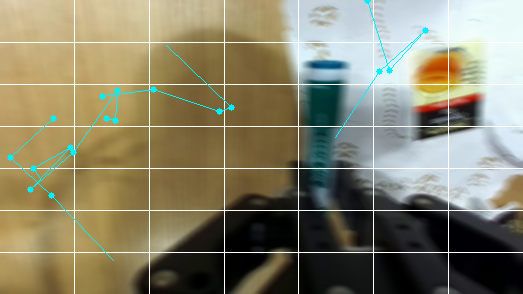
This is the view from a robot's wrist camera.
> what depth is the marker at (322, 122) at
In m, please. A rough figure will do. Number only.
0.14
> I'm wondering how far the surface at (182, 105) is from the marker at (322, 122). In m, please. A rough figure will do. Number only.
0.09
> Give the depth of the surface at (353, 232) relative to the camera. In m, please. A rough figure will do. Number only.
0.13
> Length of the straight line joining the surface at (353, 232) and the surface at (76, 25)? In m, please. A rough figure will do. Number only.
0.18
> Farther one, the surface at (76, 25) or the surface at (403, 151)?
surface at (403, 151)
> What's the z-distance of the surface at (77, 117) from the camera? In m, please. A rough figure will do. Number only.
0.18
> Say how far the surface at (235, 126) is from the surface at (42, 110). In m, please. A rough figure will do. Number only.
0.11
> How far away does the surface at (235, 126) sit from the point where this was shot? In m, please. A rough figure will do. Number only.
0.19
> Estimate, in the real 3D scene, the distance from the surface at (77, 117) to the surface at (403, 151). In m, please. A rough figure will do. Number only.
0.21
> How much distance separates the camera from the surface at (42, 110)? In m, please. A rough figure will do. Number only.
0.17
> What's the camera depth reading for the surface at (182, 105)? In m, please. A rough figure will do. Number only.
0.18
